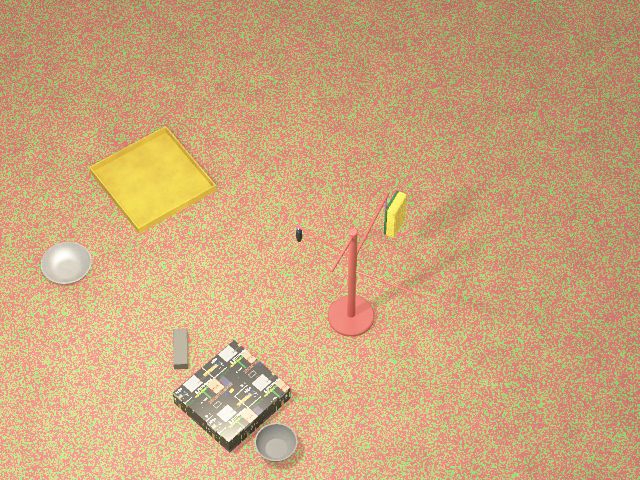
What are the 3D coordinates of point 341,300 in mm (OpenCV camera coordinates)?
(51, 143, 3813)

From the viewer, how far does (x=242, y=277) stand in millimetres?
3867

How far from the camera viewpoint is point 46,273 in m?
3.849

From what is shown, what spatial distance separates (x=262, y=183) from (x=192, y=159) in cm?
18.7

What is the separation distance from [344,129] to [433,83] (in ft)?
0.917

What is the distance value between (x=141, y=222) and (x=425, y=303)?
0.726 meters

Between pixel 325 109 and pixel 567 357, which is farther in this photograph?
pixel 325 109

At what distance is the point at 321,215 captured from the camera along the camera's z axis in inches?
156.35

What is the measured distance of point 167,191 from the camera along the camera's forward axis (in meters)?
4.010

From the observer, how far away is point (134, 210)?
397.7 cm

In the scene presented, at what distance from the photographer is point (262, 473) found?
3.570 metres

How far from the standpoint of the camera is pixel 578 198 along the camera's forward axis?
400.1 cm

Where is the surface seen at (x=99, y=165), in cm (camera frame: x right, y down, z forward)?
(-55.2, -18.7, 404.5)

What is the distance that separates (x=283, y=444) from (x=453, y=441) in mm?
380

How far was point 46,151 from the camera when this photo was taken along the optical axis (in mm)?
4086

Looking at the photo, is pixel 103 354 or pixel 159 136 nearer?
pixel 103 354

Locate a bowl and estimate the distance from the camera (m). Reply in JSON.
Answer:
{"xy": [275, 442], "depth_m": 3.609}

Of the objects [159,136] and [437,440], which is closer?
[437,440]

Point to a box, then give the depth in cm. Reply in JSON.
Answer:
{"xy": [231, 395], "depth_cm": 362.4}
